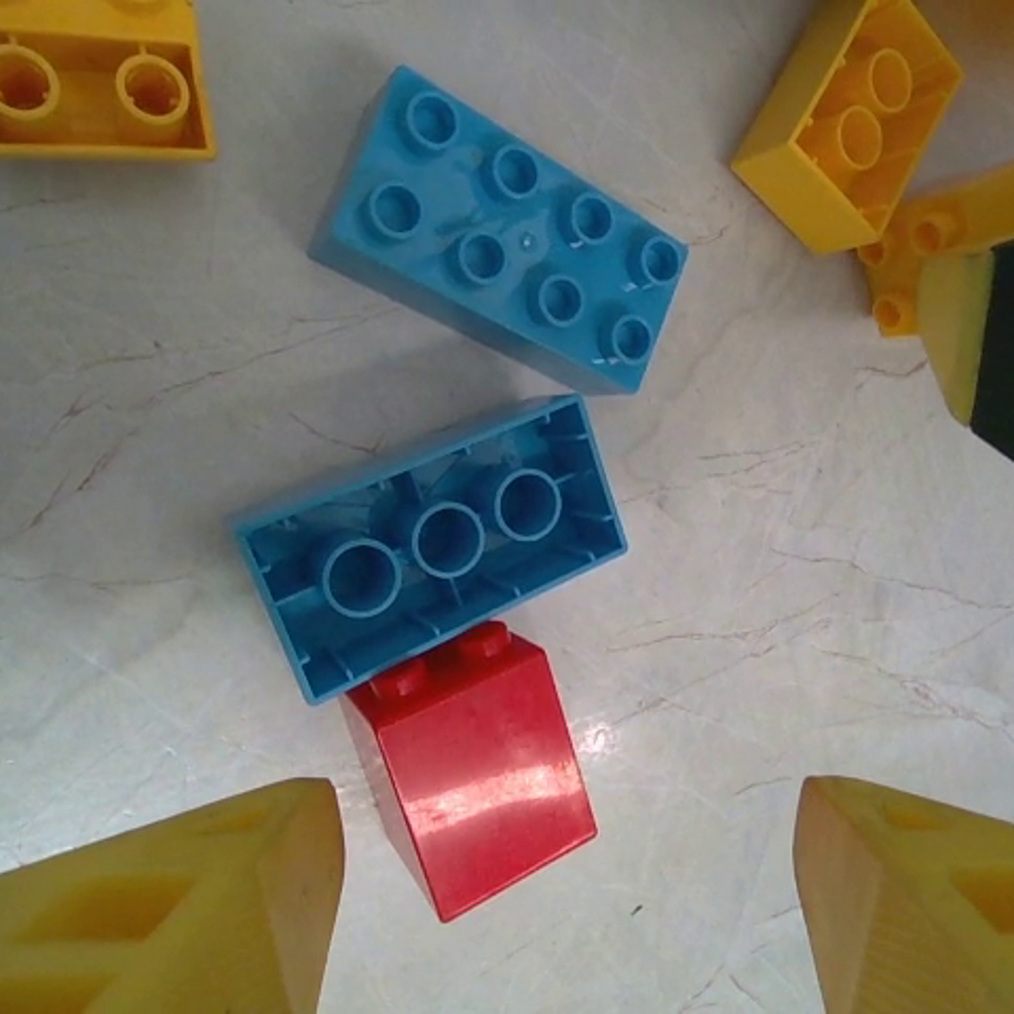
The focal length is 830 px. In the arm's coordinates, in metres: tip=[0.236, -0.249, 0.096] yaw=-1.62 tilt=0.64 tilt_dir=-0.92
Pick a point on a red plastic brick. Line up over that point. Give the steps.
Red plastic brick: pixel (467, 772)
Going straight down, the gripper lands at: (422, 714)
Error right in the image ≈ 0.009 m
Error up in the image ≈ -0.012 m
Image right, in the arm's axes = (cos(yaw), sin(yaw)) = (cos(-1.62), sin(-1.62)) = (-0.049, -0.999)
Image up, in the arm's axes = (-sin(yaw), cos(yaw)) = (0.999, -0.049)
Move = error right * image right + error up * image up = 0.009 * (-0.049, -0.999) + (-0.012) * (0.999, -0.049) = (-0.012, -0.008) m
Target = tip + move = (0.236, -0.249) + (-0.012, -0.008) = (0.224, -0.257) m
Length of the move = sqrt((-0.012)^2 + (-0.008)^2) = 0.014 m
Lined up to begin with (within 0.02 m)? 0.014 < 0.02, so yes
